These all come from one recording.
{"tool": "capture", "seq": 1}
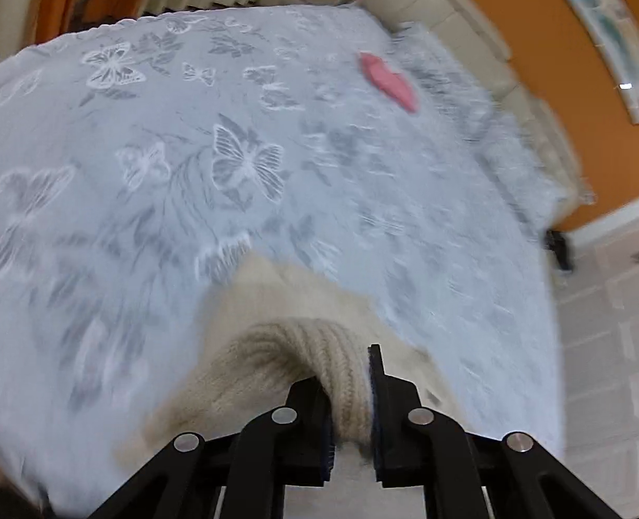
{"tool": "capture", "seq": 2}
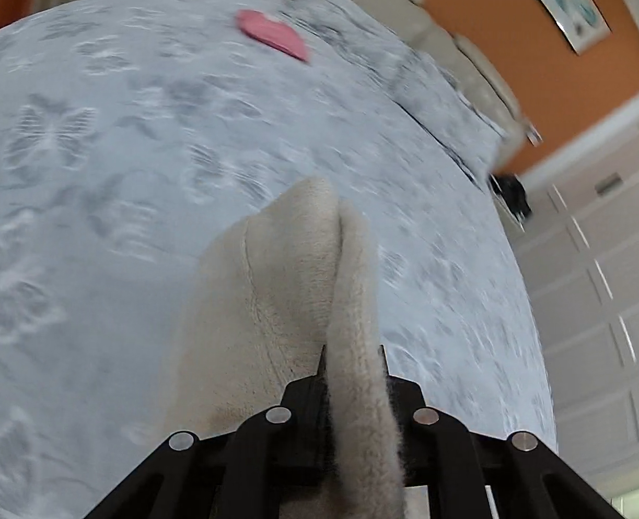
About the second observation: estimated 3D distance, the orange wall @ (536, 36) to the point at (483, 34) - 1.3 feet
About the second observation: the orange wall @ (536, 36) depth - 4.2 feet
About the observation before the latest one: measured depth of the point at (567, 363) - 5.1 feet
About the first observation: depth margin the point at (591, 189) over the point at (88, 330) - 4.9 feet
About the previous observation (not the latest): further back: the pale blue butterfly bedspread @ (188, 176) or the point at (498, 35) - the point at (498, 35)
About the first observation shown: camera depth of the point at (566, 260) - 6.5 feet
